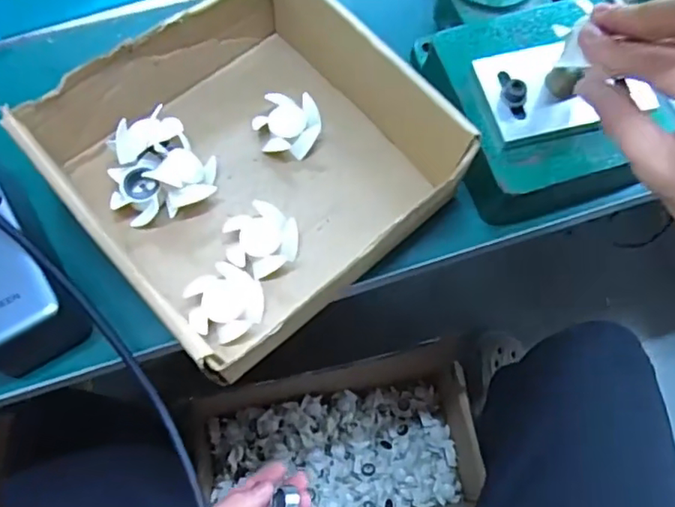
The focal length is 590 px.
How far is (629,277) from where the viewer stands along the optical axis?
3.767ft

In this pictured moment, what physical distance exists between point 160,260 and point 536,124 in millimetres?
245

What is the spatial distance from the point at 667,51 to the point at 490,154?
108 mm

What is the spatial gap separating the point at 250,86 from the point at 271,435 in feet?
2.185

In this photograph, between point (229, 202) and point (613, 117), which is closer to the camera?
point (613, 117)

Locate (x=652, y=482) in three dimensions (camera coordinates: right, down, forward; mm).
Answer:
(261, 190, 488)

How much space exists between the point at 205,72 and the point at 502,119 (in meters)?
0.206

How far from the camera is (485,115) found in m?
0.361

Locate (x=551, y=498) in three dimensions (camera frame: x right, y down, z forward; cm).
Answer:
(16.8, 19.2, 46.0)

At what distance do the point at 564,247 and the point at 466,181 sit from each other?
2.952 feet

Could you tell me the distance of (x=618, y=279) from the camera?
1.157 metres

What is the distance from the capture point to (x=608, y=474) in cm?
47.9

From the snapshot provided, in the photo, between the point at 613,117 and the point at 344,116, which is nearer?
the point at 613,117

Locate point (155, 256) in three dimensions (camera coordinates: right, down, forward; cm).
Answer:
(-11.4, 0.2, 36.9)

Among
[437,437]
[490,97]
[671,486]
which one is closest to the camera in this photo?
[490,97]

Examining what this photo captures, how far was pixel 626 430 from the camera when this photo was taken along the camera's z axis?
0.506m

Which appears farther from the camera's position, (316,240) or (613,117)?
(316,240)

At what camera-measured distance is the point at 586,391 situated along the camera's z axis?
1.692ft

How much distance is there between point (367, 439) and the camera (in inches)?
38.65

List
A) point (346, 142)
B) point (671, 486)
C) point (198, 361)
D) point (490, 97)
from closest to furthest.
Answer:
point (198, 361) < point (490, 97) < point (346, 142) < point (671, 486)

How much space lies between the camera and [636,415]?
51.9 cm

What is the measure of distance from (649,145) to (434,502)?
821 mm

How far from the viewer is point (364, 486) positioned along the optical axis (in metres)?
0.932
